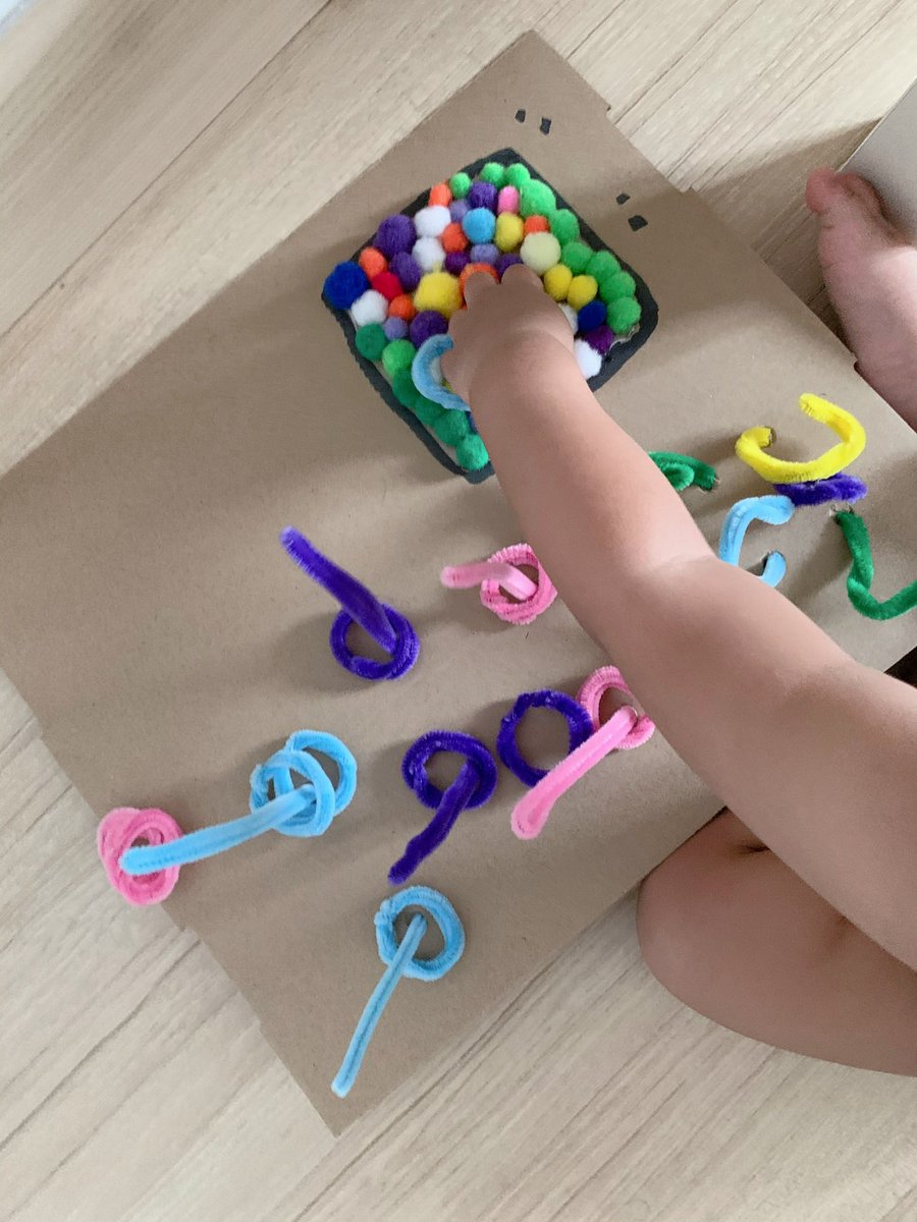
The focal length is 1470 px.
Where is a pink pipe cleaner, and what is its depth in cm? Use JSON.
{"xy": [506, 581], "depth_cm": 63.6}
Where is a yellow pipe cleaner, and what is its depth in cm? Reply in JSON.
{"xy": [815, 465], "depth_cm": 63.8}
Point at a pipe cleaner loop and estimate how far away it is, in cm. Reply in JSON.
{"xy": [268, 808], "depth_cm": 62.1}
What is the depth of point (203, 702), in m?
0.660
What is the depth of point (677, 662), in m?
0.535
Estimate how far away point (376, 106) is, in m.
0.703
